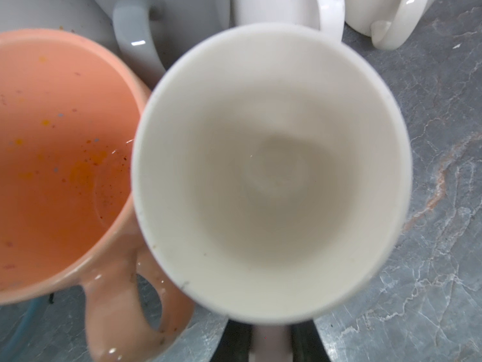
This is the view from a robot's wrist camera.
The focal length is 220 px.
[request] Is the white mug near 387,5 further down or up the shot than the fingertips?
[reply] up
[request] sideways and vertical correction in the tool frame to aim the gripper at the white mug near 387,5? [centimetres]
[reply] right: 8.5 centimetres, up: 11.8 centimetres
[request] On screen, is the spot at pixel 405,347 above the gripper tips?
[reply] no
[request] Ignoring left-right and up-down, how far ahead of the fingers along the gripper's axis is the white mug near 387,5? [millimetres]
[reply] approx. 127 millimetres
